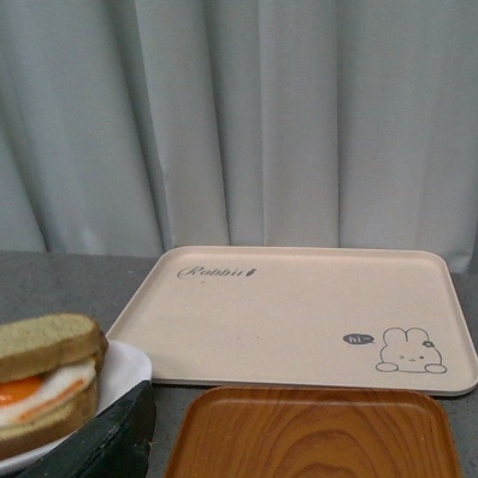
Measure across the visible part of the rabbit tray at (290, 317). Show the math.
True size: about 38.2 cm
Edge pixels: (123, 310), (465, 325)
Apparent size = sqrt((465 - 123)^2 + (325 - 310)^2) = 342 px
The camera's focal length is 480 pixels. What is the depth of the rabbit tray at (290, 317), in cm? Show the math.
Depth = focal length * true size / apparent size = 480 * 38.2 / 342 = 53.6 cm
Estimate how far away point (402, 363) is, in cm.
47.4
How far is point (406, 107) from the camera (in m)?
0.54
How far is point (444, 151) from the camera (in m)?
0.56
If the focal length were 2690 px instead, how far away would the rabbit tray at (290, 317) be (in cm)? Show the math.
Depth = focal length * true size / apparent size = 2690 * 38.2 / 342 = 300.5 cm
